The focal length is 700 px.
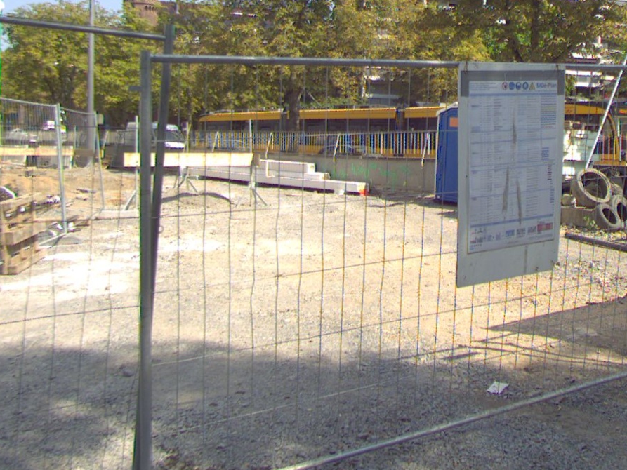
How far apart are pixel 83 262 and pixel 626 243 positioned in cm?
735

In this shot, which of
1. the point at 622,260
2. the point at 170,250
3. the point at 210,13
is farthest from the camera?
the point at 210,13

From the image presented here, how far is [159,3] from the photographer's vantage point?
3802cm

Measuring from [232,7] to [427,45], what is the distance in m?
20.0

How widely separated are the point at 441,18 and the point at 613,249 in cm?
1265

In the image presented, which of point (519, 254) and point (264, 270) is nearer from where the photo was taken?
point (264, 270)

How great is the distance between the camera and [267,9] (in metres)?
30.4

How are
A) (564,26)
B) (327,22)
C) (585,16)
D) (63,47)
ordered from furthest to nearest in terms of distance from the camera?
1. (63,47)
2. (327,22)
3. (564,26)
4. (585,16)

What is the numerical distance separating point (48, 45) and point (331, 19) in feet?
96.7

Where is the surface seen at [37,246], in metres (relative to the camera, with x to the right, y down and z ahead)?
(-3.49, 0.11, 9.41)

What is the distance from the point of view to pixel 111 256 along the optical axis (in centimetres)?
938

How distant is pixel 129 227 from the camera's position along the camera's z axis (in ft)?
39.2

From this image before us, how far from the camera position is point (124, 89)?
38.6 metres

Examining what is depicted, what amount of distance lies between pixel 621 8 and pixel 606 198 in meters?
8.56

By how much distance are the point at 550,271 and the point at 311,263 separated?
2925 mm

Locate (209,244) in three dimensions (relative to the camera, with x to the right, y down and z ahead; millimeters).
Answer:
(-1448, 109, 10213)

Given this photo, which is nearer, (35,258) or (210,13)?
(35,258)

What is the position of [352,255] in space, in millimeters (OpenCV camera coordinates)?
(537, 259, 9270)

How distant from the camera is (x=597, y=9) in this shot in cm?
1884

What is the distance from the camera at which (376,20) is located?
26624 millimetres

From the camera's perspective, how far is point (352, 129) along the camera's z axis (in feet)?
10.1

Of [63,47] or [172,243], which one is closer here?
[172,243]

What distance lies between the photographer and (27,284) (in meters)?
7.77
